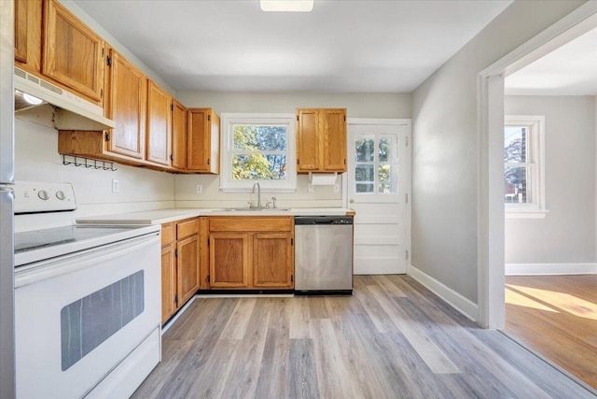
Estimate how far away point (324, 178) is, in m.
3.299
